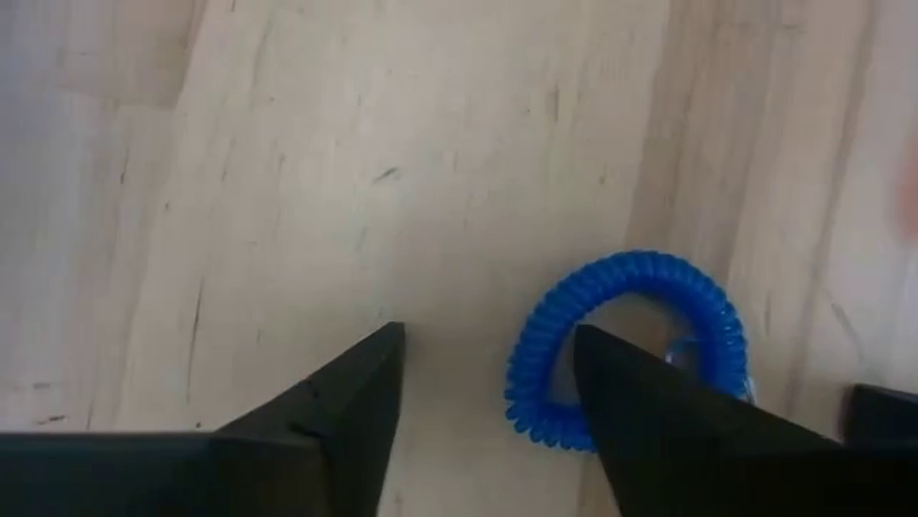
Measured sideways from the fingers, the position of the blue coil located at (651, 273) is 0.034 m right.
